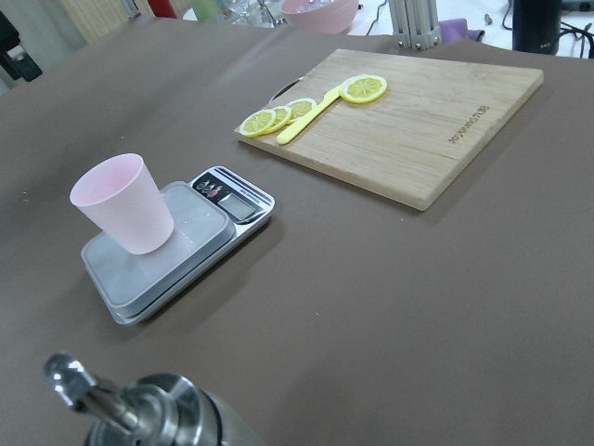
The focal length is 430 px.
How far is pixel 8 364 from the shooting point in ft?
1.494

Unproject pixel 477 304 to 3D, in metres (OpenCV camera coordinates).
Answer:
(0.139, 0.064, 0.333)

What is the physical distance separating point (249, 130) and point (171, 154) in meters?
0.153

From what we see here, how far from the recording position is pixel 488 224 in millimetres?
384

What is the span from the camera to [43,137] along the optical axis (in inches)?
36.48

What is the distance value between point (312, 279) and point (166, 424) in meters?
0.257

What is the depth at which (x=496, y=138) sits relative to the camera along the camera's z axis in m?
0.459

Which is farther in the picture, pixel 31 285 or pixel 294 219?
pixel 31 285

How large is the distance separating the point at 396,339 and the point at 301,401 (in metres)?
0.087

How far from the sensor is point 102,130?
33.26 inches

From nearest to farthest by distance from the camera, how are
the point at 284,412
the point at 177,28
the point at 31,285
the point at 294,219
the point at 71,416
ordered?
the point at 284,412 < the point at 71,416 < the point at 294,219 < the point at 31,285 < the point at 177,28

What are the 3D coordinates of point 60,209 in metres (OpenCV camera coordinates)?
(-0.369, -0.019, 0.667)

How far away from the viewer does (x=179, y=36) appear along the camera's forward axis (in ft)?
3.750

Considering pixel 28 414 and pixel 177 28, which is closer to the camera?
pixel 28 414

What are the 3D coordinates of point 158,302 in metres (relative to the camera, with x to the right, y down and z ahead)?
(-0.137, 0.079, 0.422)

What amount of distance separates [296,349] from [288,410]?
0.049 m

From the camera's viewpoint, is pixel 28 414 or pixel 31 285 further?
pixel 31 285

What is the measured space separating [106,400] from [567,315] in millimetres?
303

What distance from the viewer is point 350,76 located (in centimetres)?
62.6

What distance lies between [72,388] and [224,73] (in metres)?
0.796

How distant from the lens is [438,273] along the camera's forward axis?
364 millimetres

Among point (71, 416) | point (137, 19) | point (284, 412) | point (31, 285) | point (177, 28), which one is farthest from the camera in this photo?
point (137, 19)

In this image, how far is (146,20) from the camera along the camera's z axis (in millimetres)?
1403
